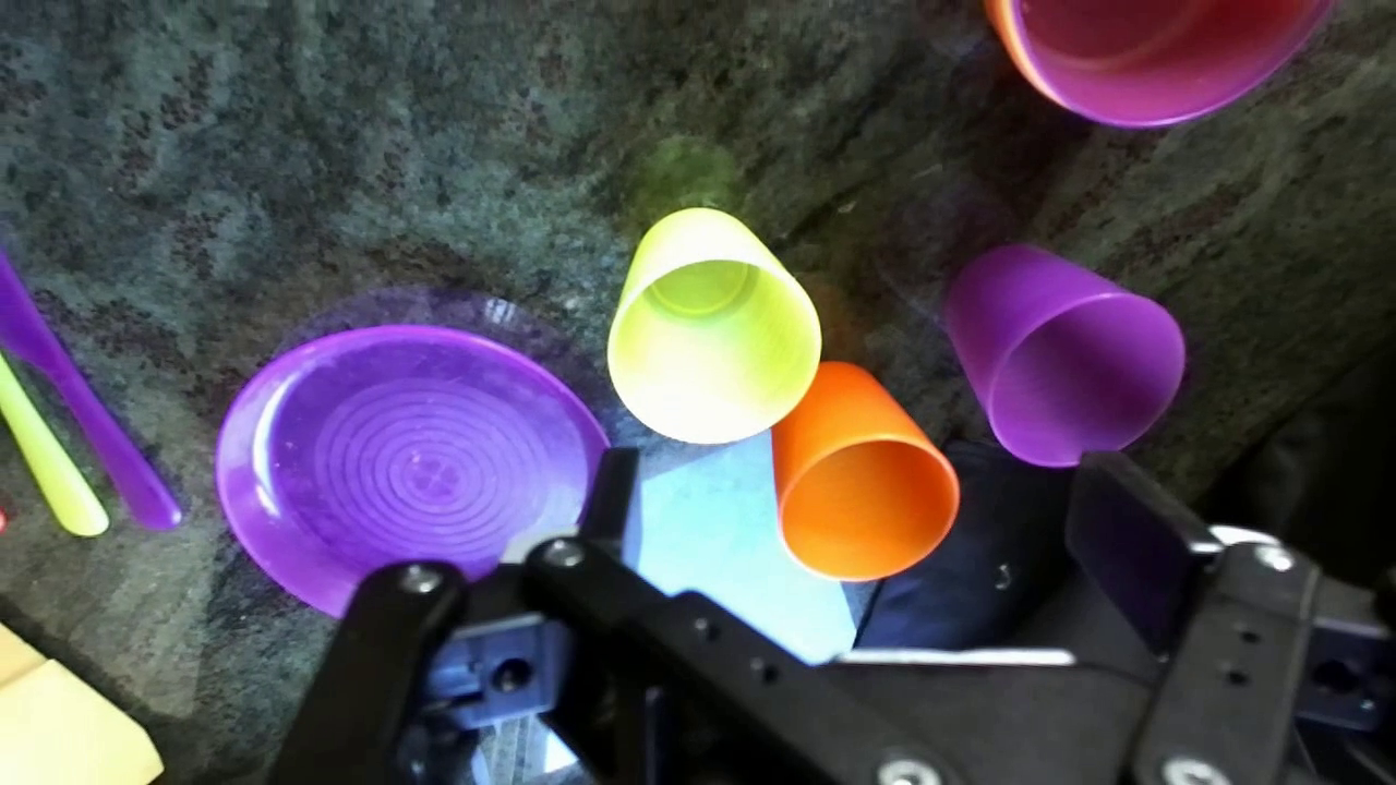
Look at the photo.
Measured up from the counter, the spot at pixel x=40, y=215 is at zero centimetres.
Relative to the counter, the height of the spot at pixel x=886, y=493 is five centimetres.
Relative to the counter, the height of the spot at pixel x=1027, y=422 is seven centimetres.
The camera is thirty-four centimetres above the counter.
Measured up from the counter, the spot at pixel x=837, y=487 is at four centimetres.
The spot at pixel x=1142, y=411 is eight centimetres above the counter.
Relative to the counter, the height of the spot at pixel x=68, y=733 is three centimetres.
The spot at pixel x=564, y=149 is zero centimetres above the counter.
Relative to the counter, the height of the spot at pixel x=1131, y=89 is four centimetres.
